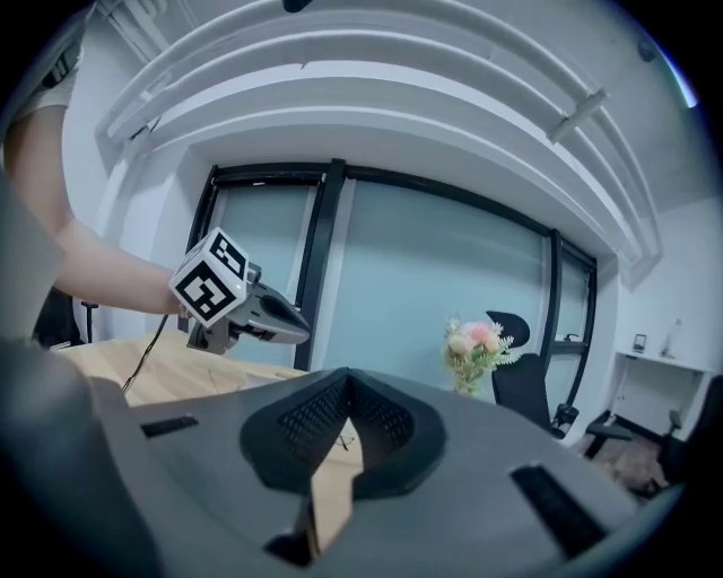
the camera and the spot at <296, 332> less than 4 inches apart?
Answer: Nope
Compared with the spot at <479, 365>, is the spot at <331, 159> closer to the camera?
Answer: Nope
Looking at this photo, what's the depth of the spot at <511, 287>, in inches?
Answer: 35.4 inches
closer one? the spot at <401, 220> / the spot at <206, 316>
Answer: The spot at <206, 316>
camera to the spot at <467, 386> distance pls
(Unit: inches)
Answer: 12.2 inches
Distance of the spot at <206, 316> relative to the spot at <511, 287>, in inches?
Answer: 55.3 inches
Calculate the distance from the spot at <479, 365> to the spot at <467, 386>. (Unit: inches)
Answer: 2.2 inches
Find the distance between the spot at <296, 332> and the spot at <401, 220>. (Unit: inches)
Answer: 34.8 inches
